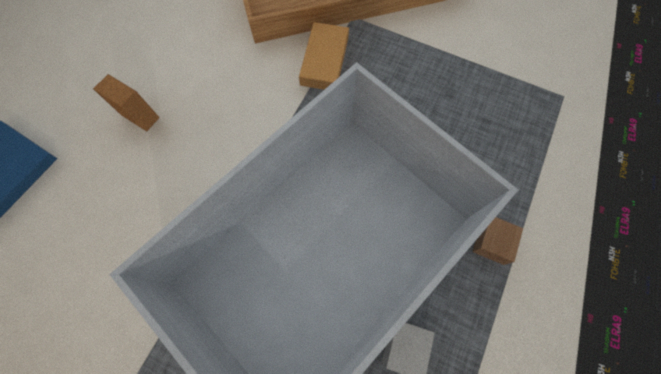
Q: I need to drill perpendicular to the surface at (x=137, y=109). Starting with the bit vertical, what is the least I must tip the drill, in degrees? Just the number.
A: 90
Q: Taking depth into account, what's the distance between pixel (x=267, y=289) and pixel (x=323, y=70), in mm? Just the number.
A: 253
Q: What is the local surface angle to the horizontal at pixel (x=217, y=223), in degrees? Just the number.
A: 90
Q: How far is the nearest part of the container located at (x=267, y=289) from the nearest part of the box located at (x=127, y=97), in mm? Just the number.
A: 157
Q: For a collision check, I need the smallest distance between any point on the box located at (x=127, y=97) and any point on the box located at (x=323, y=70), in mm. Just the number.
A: 169
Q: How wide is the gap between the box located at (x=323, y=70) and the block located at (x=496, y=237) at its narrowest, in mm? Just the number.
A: 220
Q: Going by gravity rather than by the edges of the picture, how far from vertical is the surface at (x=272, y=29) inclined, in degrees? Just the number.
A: 0
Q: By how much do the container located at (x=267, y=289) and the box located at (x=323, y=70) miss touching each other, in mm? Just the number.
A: 41
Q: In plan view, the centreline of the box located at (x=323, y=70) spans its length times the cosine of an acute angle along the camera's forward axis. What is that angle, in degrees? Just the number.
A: 11
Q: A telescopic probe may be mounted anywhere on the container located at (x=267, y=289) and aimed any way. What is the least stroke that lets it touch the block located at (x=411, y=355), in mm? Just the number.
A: 5
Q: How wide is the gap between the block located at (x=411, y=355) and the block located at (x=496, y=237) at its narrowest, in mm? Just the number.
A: 92
